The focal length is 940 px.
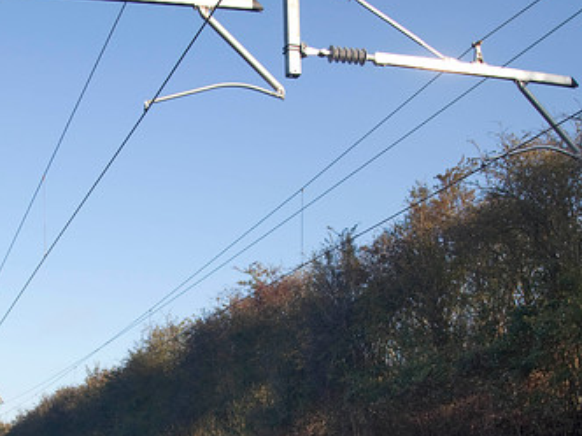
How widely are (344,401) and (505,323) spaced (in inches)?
300

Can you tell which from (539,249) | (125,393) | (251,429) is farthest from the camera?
(125,393)

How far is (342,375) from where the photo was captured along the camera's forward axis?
31.9 meters

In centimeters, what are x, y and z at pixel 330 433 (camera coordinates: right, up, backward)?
(134, -735, -3174)

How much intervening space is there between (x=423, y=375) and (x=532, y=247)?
575 centimetres

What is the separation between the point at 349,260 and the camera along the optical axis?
3197 centimetres

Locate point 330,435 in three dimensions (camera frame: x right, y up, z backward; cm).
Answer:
(134, -743, -3182)

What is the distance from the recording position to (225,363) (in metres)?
44.1

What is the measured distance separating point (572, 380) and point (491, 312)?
4667 mm

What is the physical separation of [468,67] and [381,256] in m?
18.2

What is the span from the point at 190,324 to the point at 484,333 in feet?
86.6

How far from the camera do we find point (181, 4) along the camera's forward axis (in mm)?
10731

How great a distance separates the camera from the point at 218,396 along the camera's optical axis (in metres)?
44.5

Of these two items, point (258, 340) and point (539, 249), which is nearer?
point (539, 249)

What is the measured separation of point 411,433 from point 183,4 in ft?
62.0

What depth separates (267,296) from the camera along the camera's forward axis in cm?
4175

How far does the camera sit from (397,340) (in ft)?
97.2

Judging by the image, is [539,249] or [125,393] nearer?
[539,249]

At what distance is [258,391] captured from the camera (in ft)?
134

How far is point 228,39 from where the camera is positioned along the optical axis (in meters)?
10.8

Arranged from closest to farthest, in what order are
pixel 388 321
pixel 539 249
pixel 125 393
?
pixel 539 249, pixel 388 321, pixel 125 393

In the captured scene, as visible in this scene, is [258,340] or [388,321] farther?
[258,340]

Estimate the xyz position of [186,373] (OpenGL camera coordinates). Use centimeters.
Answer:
(-543, -813, -4818)
